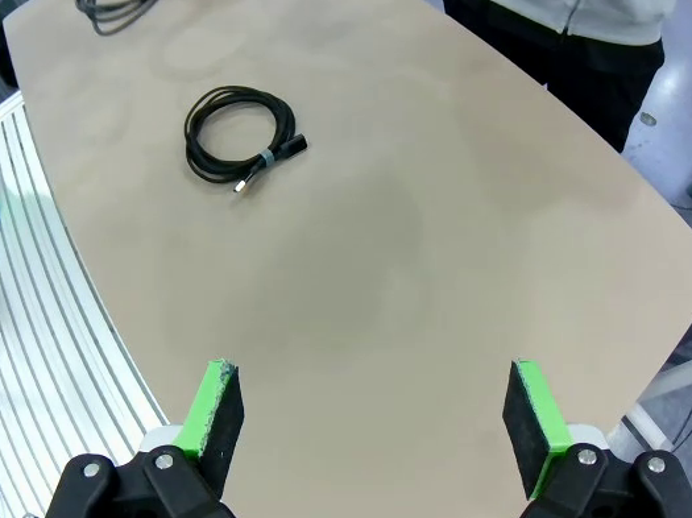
Which of the surface at [575, 161] and the surface at [521, 315] is the camera farther from? Answer: the surface at [575, 161]
Out of the surface at [461, 467] and the surface at [168, 236], which one is the farther away? Answer: the surface at [168, 236]
Please identify which of the surface at [342, 347] and the surface at [446, 168] is nearest the camera. Answer: the surface at [342, 347]
Compute the depth of the surface at [595, 199] in camera coordinates. Roughly is fine. Answer: 502 mm
